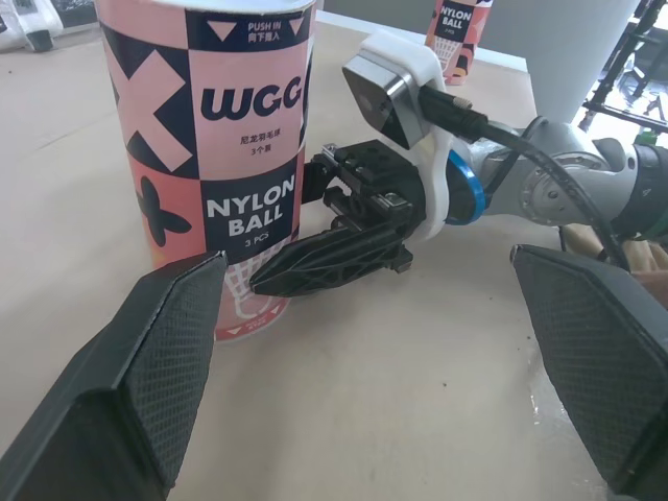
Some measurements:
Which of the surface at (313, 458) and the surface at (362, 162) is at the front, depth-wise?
The surface at (313, 458).
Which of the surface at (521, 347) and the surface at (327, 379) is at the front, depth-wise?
The surface at (327, 379).
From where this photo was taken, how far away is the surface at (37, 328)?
19.9cm.
